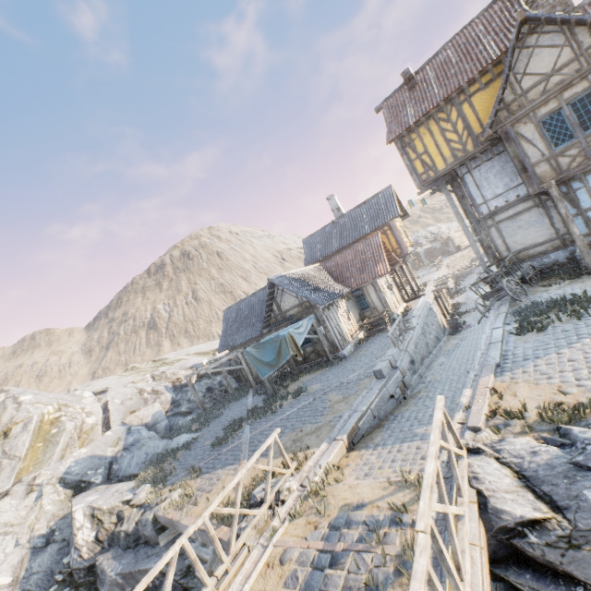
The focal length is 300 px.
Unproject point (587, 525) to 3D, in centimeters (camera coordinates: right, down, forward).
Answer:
(382, 301, 386)

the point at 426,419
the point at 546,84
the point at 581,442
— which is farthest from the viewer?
the point at 546,84

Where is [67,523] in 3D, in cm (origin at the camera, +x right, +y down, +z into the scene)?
(-1019, 1019, 1323)

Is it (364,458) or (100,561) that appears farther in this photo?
(100,561)

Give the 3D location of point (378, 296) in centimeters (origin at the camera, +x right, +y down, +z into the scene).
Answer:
(596, 10, 2130)

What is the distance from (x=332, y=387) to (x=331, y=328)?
5.21 m

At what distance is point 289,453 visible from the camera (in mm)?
9352

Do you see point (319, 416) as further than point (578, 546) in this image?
Yes

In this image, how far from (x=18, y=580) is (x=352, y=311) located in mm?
20492

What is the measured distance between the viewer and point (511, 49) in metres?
11.0

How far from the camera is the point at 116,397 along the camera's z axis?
2219 cm

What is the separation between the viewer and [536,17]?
10.4 meters

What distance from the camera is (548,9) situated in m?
12.5

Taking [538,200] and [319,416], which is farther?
[538,200]

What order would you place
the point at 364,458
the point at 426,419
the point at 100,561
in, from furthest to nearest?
the point at 100,561 → the point at 426,419 → the point at 364,458

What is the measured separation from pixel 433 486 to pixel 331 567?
2.48m

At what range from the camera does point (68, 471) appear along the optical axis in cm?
1488

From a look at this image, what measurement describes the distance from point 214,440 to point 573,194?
18.3 metres

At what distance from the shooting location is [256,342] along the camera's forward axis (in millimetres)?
21578

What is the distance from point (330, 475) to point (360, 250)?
17.9 meters

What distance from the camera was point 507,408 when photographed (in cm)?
625

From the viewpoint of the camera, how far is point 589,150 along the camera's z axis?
35.7ft

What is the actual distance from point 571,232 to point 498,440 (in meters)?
10.8
